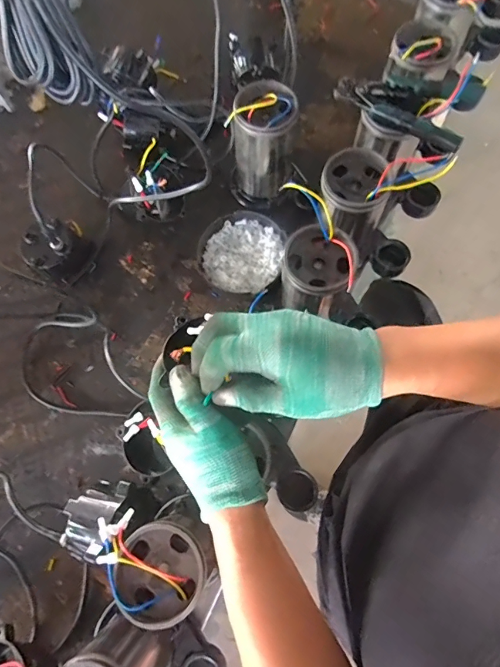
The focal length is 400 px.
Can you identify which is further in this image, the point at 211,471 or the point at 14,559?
the point at 14,559

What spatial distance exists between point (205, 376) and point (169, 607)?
24.8 cm

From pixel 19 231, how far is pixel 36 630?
0.618 meters

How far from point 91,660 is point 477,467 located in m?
0.383

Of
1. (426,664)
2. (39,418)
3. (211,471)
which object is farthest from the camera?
(39,418)

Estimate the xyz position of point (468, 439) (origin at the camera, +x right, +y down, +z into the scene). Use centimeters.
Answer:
(17.3, 8.4, 32.1)

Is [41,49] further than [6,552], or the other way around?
[6,552]

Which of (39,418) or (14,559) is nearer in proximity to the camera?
(14,559)

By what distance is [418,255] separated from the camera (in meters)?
1.518

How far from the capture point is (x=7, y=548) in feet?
1.822

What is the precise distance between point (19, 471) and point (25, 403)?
0.100 meters

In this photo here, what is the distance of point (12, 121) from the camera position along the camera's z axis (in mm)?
789

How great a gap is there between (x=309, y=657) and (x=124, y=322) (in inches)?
20.29

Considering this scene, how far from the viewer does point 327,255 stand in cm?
50.6

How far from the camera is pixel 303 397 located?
0.981 feet

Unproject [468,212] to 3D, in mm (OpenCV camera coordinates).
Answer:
(793, -440, 1463)

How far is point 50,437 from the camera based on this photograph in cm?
61.6

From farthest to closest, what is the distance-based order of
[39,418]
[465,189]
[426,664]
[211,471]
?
[465,189], [39,418], [211,471], [426,664]

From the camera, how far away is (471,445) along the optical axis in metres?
0.310

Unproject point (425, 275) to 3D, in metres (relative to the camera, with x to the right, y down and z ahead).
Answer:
(0.638, -0.210, 1.465)

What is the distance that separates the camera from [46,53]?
36.4 cm

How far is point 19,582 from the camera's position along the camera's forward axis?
1.851 ft

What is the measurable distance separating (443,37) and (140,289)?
59.9 centimetres
